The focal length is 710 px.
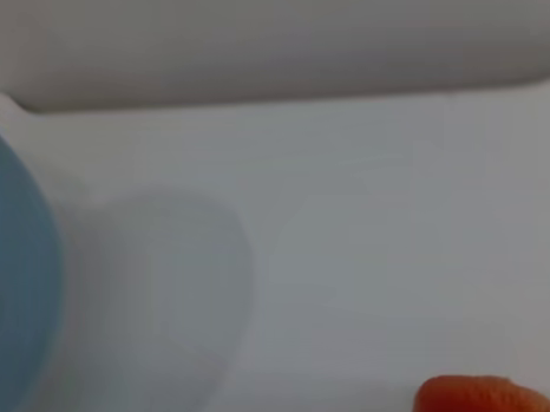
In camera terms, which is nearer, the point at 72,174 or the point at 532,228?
the point at 532,228

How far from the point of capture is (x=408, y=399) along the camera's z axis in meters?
0.262

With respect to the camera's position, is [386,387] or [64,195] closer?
[386,387]

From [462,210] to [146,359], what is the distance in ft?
0.502

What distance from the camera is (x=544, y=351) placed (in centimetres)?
25.3

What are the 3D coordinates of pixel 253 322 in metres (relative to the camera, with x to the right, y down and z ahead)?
(-0.009, 0.050, 0.307)

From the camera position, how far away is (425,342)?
271mm

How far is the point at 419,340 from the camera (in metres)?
0.273

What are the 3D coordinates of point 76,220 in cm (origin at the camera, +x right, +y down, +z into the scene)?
(-10.8, 0.8, 39.9)

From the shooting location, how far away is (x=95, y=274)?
0.365 m

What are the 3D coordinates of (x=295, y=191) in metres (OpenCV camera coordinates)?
(0.010, -0.007, 0.352)

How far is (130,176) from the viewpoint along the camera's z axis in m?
0.409

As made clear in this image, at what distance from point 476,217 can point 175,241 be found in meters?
0.148

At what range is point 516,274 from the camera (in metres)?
0.278

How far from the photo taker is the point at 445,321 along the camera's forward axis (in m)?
0.274

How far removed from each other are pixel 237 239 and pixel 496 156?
0.127m

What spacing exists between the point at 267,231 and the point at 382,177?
0.061 m

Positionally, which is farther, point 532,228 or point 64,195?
point 64,195

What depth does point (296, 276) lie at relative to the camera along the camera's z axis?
316mm

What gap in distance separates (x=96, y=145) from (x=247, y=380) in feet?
0.691

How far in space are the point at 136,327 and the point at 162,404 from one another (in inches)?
1.71
